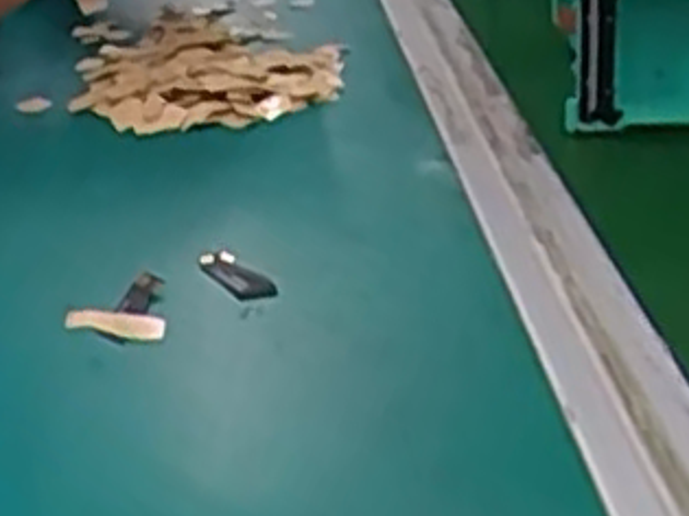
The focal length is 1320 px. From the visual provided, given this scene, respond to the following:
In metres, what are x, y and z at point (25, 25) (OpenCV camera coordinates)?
(-0.178, -0.130, 0.720)

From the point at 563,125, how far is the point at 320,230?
13.1 centimetres

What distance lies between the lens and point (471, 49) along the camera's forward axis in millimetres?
643

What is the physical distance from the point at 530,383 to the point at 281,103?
24.3 centimetres

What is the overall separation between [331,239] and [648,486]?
181 mm

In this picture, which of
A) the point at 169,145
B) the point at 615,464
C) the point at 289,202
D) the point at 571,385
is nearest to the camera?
the point at 615,464

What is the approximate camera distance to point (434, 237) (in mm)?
485

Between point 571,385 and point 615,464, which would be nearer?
point 615,464

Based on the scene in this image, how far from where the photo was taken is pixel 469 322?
43.2cm

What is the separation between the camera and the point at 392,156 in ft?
1.810

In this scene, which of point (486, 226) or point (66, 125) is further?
point (66, 125)

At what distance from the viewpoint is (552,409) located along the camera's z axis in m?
0.381

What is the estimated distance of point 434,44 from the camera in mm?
669

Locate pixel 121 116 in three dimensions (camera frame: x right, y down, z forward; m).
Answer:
(-0.103, -0.065, 0.603)

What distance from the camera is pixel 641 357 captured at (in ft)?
1.323

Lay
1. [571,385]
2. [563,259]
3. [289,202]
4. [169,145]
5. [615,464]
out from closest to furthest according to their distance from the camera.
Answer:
[615,464]
[571,385]
[563,259]
[289,202]
[169,145]

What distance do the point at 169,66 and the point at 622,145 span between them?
0.736ft

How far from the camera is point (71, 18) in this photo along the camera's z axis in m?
0.725

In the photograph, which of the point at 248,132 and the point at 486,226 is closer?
the point at 486,226

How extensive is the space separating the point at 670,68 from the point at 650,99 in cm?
2.2

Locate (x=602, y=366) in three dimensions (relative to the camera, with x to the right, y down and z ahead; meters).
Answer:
(0.077, 0.032, 0.401)

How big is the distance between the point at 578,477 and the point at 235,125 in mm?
285

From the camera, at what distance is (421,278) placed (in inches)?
18.19
